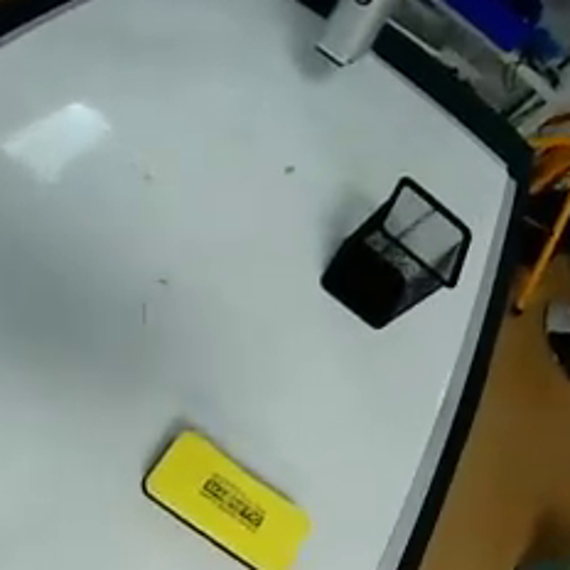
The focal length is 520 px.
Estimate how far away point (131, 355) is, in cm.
36.1
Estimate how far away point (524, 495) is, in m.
1.539
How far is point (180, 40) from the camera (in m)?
0.502
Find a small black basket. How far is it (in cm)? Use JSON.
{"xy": [374, 288], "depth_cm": 45.6}
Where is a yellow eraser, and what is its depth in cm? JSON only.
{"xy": [195, 480], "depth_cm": 32.4}
